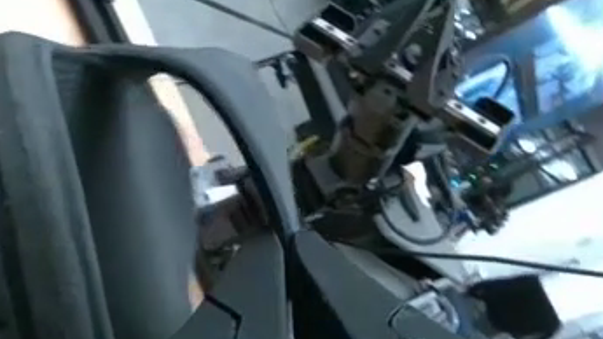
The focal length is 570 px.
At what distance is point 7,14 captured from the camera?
523mm

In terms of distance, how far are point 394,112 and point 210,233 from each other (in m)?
0.263

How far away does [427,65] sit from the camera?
437mm

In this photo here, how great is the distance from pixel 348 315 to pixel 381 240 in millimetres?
966

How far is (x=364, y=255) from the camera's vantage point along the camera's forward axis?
103.8cm

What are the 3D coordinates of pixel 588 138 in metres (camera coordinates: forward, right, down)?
(4.013, 1.902, -0.210)

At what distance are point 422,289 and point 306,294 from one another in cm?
116.1

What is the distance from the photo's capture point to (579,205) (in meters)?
4.089

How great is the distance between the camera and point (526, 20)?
90.3 cm

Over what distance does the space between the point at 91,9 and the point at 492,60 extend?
2.185ft

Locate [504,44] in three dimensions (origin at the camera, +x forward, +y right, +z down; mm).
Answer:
(956, 326, -204)

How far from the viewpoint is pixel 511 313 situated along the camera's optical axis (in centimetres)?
364.6

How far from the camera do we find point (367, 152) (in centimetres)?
51.4

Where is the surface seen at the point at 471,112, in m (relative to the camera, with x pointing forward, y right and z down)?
(0.470, 0.134, -0.046)

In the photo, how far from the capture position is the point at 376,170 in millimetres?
534

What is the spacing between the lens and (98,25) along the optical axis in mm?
648
